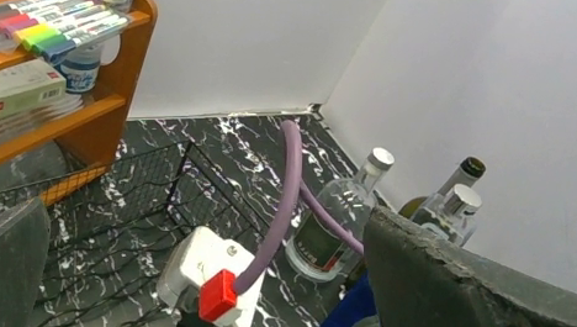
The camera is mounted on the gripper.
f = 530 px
how far apart point (315, 57) and point (143, 106)
Answer in inches. Number only. 15.3
How far is point (143, 106) from me, looking through this camera in inches? Number only. 38.5
Check whether the distance from the camera to point (315, 57) exceeds 18 inches. Yes or no? Yes
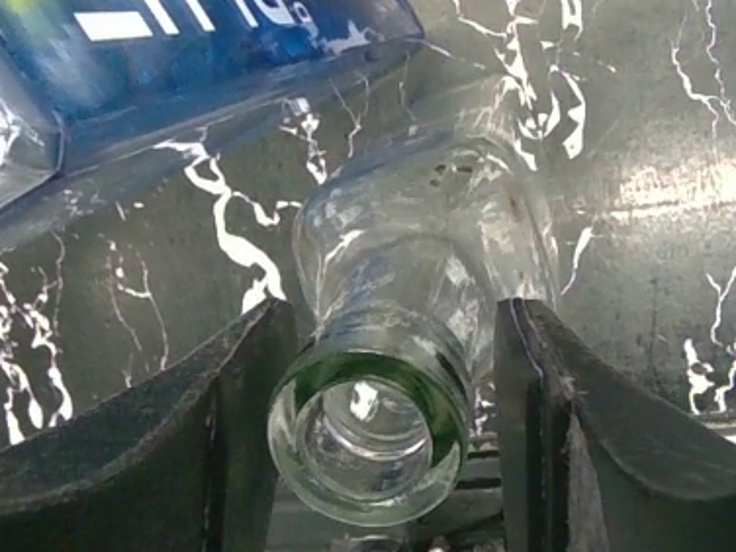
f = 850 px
how far apart point (599, 406) and point (318, 470)
Answer in inches. Number only. 2.1
How far is point (44, 459) from me, looking through this camera in inches? Number only. 3.2
Check whether the distance from the camera to point (535, 329) exceeds 2.3 inches. Yes or no? Yes
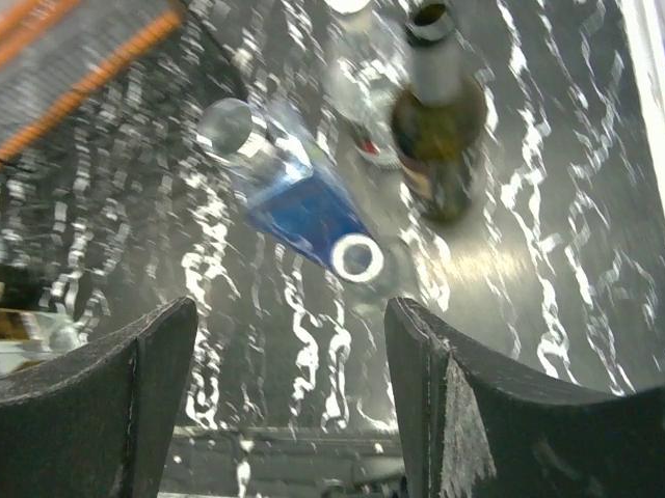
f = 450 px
how far apart point (26, 397) and point (628, 416)
Answer in inches. Number only. 3.0
How far is point (5, 276) from me, looking through this camera in inches? Number only. 23.6
Check whether the distance from the camera to point (528, 399) exceeds 4 inches. Yes or no? No
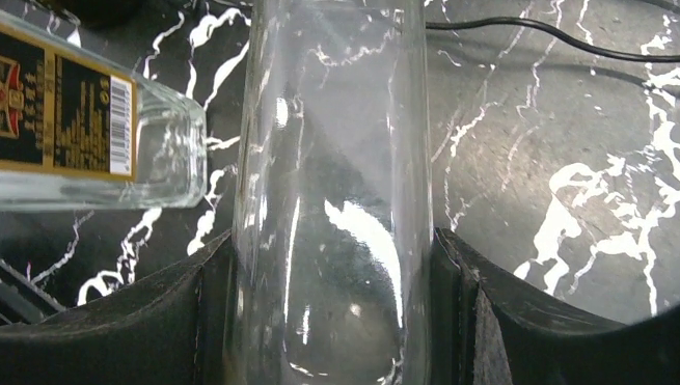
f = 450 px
how far apart point (607, 115) and point (84, 108)
Answer in inches. Number only. 8.9
How far is point (388, 197) from me, looking through this camera in inches? Number only. 5.0
Check whether the distance from the camera to point (84, 108) exceeds 10 inches. Yes or no? No
